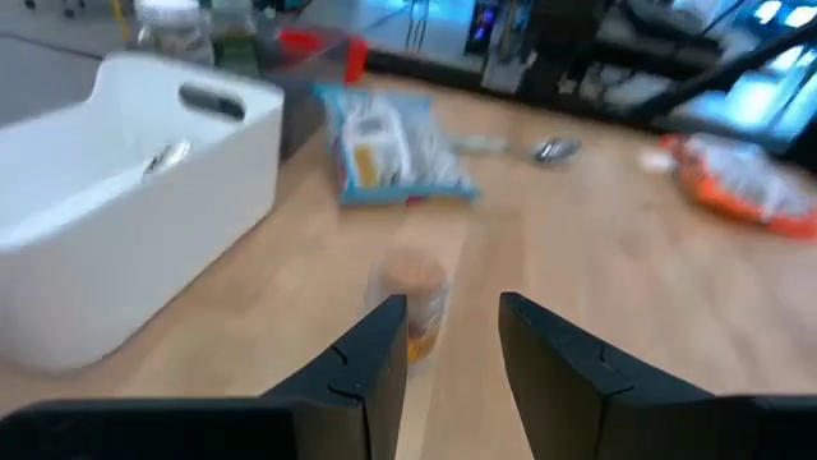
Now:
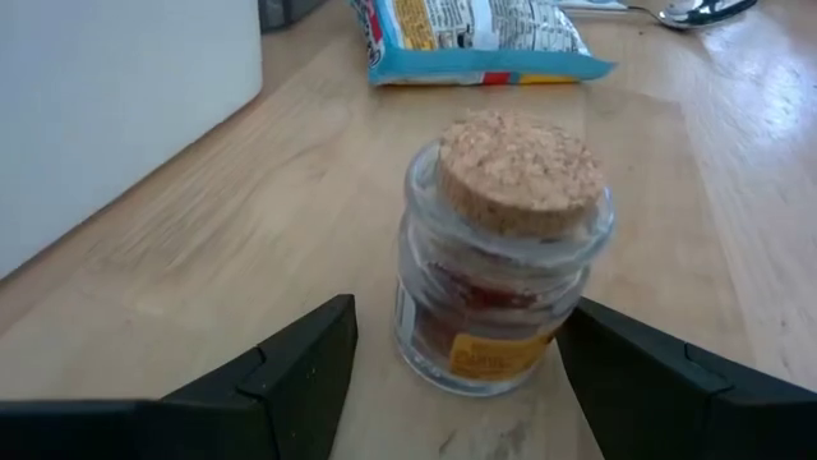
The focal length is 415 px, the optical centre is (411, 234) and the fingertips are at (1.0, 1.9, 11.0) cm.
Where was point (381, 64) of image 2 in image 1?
[345, 194]
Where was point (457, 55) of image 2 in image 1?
[389, 190]
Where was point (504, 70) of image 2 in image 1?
[419, 195]
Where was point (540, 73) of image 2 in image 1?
[441, 195]
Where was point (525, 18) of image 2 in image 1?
[432, 164]
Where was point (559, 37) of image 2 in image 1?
[451, 176]
